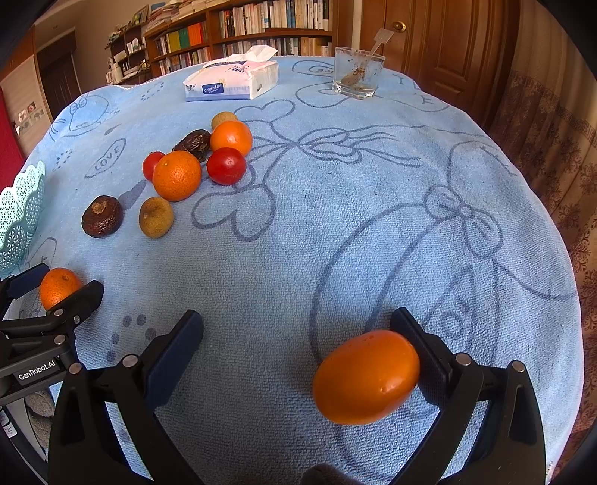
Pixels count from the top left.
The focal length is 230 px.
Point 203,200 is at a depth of 157 mm.
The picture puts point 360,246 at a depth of 132 mm.
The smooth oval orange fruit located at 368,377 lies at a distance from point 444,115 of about 342 mm.
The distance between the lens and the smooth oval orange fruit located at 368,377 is 65 mm.
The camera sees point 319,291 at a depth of 117 mm.
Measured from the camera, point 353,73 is 251 mm away.
